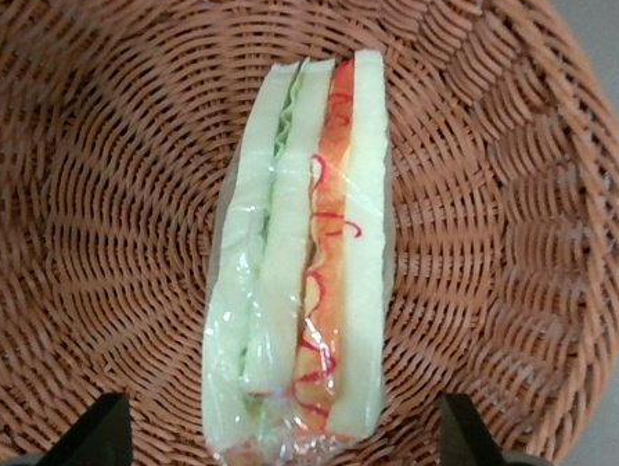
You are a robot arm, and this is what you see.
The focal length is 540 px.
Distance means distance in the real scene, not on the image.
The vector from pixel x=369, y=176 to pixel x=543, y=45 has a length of 3 inches.
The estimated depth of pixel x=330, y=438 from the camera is 6 inches.
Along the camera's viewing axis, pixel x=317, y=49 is 9 inches out.
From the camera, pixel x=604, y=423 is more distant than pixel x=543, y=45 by 3 inches.
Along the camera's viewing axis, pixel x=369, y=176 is 7 inches out.
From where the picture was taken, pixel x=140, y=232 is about 10 inches away.
